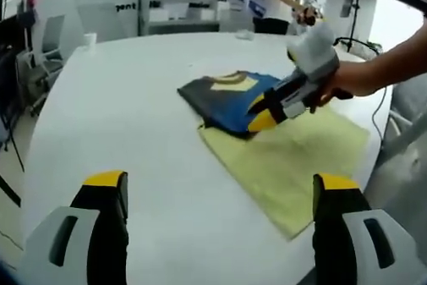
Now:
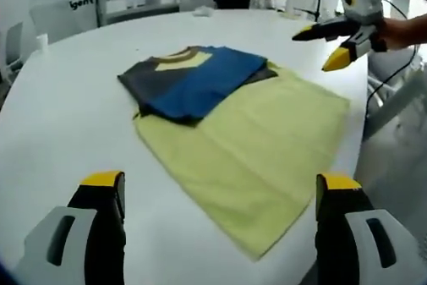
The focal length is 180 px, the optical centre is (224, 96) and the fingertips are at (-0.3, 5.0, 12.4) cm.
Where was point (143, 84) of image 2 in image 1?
[203, 100]
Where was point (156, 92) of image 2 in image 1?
[216, 108]
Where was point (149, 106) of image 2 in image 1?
[211, 119]
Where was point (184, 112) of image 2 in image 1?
[241, 127]
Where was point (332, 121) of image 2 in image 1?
[354, 147]
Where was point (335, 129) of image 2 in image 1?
[355, 154]
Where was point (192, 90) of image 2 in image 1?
[245, 110]
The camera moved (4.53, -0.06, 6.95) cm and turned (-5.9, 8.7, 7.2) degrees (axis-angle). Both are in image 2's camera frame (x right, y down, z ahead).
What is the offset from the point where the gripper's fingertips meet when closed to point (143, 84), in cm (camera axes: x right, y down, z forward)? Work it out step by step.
Same point in image 1: (203, 100)
Lens distortion: too large to triangulate
Depth ≈ 31.6 cm
Right of the camera ≈ -15.3 cm
Down from the camera ≈ -2.3 cm
From the fingertips = (right, down, depth) - fingertips = (-15.3, -2.3, 31.6) - (-0.3, 5.0, 12.4) = (-15.0, -7.3, 19.2) cm
Between the fingers? no
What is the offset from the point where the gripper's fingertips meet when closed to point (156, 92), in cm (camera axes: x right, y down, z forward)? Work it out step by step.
Same point in image 1: (216, 108)
Lens distortion: too large to triangulate
Depth ≈ 29.5 cm
Right of the camera ≈ -11.6 cm
Down from the camera ≈ -0.6 cm
From the fingertips = (right, down, depth) - fingertips = (-11.6, -0.6, 29.5) - (-0.3, 5.0, 12.4) = (-11.3, -5.6, 17.1) cm
Between the fingers? no
